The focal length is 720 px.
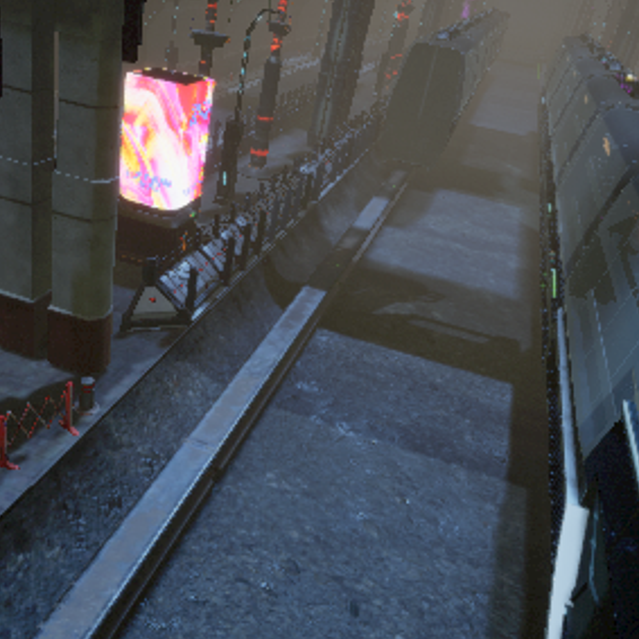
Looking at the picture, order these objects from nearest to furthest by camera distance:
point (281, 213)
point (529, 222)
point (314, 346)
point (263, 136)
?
point (314, 346) → point (281, 213) → point (263, 136) → point (529, 222)

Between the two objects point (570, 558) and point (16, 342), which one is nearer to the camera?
point (570, 558)

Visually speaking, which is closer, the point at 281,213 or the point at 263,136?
the point at 281,213

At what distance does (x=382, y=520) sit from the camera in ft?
41.7

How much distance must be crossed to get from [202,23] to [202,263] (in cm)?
3629

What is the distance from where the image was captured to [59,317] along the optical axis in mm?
12356

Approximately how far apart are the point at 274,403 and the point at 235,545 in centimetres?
445

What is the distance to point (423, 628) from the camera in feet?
35.1

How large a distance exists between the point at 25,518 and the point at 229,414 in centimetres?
448

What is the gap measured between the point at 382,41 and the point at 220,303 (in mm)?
71066

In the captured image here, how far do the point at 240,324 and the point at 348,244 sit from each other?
6655mm

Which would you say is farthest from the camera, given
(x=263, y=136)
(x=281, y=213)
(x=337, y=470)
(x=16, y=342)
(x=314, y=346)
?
(x=263, y=136)

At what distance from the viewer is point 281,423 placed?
48.4 feet

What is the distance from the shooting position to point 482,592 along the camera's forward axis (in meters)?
11.7

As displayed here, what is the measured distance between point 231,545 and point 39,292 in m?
5.64

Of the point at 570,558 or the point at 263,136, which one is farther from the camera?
the point at 263,136

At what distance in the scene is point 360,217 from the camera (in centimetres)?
2571

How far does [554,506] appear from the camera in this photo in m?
10.7

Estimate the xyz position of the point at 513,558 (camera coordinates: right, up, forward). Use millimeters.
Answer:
(3274, -4160, 12568)

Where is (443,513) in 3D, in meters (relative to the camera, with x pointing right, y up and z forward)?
(2.20, -3.59, 13.26)

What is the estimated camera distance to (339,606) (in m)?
10.7

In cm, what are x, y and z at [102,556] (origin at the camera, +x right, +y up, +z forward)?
(-304, -333, 958)

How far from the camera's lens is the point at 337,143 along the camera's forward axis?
99.8 ft
